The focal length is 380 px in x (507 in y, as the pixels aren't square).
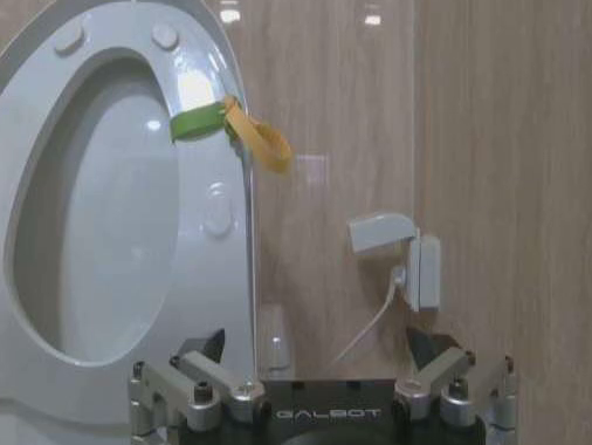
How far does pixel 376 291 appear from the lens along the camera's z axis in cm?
80.9

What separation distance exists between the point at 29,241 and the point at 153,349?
0.211 metres

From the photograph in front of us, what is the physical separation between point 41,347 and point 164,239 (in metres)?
0.161

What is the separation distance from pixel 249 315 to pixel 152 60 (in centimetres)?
28.9

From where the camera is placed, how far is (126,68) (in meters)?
0.530

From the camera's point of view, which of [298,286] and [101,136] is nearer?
[101,136]

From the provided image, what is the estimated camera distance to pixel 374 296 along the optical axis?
808 mm

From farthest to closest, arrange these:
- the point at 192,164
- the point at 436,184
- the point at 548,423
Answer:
the point at 436,184, the point at 192,164, the point at 548,423

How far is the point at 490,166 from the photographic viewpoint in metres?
0.486

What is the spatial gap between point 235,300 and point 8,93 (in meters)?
0.378

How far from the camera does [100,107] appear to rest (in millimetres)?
531

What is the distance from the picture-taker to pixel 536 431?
384mm

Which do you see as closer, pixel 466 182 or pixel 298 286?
pixel 466 182

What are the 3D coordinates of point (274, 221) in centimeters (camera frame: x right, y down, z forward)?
(-4.7, -0.2, 81.0)

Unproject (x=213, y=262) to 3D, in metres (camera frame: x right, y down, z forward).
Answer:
(-0.092, 0.033, 0.424)

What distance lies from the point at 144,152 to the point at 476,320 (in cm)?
48.4

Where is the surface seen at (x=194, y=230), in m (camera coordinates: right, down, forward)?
(-0.116, 0.006, 0.435)

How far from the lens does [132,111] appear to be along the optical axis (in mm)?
529

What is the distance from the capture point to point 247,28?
2.661 feet

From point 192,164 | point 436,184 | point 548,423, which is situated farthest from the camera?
point 436,184

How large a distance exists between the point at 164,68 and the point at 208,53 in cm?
6.0

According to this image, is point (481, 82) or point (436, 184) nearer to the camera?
point (481, 82)

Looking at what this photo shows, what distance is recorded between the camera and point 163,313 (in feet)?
1.392
